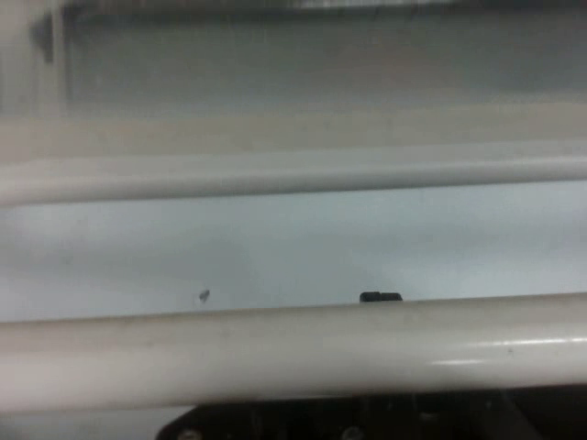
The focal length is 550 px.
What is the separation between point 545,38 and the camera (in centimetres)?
26.2

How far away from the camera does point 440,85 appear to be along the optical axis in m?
0.262

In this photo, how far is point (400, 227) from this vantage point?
258 mm

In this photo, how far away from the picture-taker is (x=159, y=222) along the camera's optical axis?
25.3 cm

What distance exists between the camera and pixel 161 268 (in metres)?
0.255

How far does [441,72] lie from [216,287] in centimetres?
14.5

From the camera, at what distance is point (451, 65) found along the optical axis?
26.2 centimetres

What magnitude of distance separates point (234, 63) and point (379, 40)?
68 millimetres

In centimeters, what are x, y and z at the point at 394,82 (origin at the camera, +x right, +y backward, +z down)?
(4.7, -26.1, -6.4)

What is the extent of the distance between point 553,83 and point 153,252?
0.203 metres

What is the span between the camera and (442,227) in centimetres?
25.9

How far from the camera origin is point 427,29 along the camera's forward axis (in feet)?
0.850

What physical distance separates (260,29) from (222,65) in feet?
0.078

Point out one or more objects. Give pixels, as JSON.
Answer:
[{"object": "handle bar", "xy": [293, 353]}]

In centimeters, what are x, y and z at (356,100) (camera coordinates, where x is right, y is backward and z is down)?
(2.9, -26.1, -5.6)
